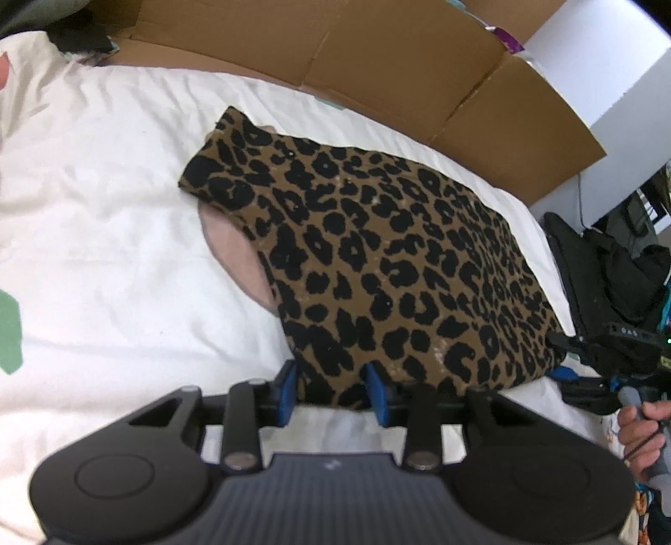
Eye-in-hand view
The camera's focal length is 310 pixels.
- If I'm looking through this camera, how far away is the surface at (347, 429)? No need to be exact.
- Roughly 151 mm
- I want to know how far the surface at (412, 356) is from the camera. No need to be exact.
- Roughly 170 mm
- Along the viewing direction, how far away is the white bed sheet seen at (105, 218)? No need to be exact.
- Roughly 138 mm
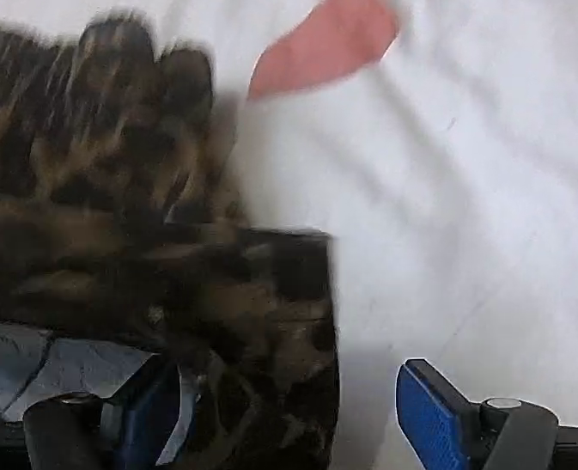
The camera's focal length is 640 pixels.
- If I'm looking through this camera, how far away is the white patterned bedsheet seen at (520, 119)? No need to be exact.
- Roughly 222 mm
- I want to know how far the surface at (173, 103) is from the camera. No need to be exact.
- Roughly 238 mm
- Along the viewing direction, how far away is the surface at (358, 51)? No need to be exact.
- Roughly 265 mm
